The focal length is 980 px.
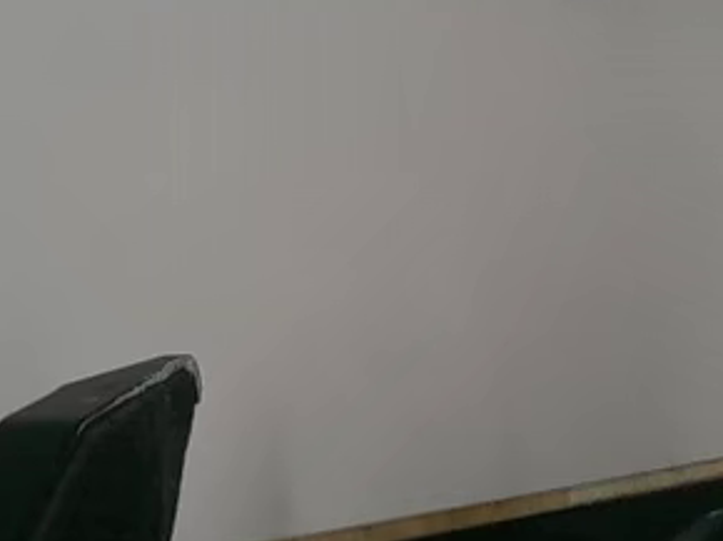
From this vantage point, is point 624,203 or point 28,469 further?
point 624,203

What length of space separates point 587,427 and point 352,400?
0.04 metres

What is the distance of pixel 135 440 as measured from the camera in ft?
0.28

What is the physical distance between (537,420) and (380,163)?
52mm

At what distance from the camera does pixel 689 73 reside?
177 millimetres

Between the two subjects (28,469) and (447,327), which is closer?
(28,469)

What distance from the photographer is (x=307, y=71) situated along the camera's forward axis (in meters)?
0.18

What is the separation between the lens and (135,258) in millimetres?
164

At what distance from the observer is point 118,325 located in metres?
0.16

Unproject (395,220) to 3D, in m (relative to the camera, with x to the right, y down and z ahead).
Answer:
(0.006, -0.008, 0.168)

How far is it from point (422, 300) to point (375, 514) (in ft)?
0.12

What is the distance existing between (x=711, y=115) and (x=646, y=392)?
0.05 metres

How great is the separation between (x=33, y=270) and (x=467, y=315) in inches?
2.79

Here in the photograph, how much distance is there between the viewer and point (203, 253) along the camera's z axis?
0.541ft

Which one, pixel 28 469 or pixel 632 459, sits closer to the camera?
pixel 28 469

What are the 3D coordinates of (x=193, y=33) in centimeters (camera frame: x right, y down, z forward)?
(-2.9, -4.2, 17.7)

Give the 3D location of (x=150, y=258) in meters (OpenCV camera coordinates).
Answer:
(-0.034, -0.002, 0.164)

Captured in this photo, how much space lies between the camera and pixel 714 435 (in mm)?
159

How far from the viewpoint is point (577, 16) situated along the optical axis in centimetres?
18.0

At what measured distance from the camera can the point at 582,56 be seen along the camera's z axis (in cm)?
17.8

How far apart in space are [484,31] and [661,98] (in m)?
0.04
